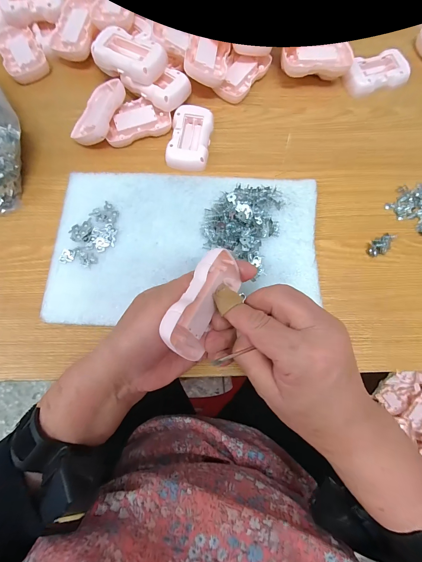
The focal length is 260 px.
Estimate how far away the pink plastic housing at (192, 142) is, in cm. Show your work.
Edges: (195, 105), (183, 170)
Real span ≈ 8.6 cm
Span in pixels = sqrt((195 - 183)^2 + (170 - 105)^2) = 66 px
Distance = focal length * real span / span in pixels = 260 * 8.6 / 66 = 33.9 cm
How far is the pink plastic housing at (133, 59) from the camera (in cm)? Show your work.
Edges: (92, 42), (163, 72)
Real span ≈ 9.7 cm
Span in pixels = sqrt((163 - 92)^2 + (72 - 42)^2) = 77 px
Distance = focal length * real span / span in pixels = 260 * 9.7 / 77 = 32.8 cm
